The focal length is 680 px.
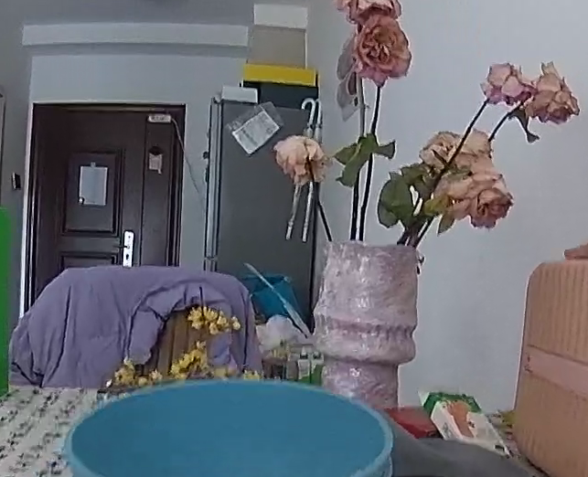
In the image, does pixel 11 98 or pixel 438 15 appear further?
pixel 11 98

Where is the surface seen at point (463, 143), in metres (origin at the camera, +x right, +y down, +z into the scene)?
(0.209, -0.120, 0.815)

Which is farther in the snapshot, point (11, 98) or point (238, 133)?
point (11, 98)

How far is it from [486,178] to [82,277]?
104.2 cm

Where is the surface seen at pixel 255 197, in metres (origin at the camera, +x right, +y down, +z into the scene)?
(-0.188, -0.203, 3.419)

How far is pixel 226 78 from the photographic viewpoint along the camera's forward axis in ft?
16.899

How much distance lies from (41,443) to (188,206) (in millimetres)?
4507

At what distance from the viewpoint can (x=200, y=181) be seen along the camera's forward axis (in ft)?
16.694

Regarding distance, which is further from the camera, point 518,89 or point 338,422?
point 518,89

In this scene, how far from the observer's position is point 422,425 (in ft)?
2.458

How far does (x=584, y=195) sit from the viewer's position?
3.133ft

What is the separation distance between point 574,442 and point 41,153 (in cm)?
499.6

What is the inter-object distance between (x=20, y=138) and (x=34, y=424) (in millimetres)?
4532

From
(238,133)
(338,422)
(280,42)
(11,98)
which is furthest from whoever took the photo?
(11,98)

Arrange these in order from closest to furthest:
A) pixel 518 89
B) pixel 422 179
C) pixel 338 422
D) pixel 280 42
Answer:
pixel 338 422, pixel 518 89, pixel 422 179, pixel 280 42

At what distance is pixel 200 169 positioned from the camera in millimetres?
5095

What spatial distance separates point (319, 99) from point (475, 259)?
219.3cm

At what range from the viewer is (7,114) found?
174.86 inches

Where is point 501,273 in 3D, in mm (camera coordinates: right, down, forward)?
(396, 52, 1256)

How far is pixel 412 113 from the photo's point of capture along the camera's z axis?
74.28 inches

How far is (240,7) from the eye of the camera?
4376mm

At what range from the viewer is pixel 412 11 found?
1.875 meters

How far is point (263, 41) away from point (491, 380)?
323.1 centimetres
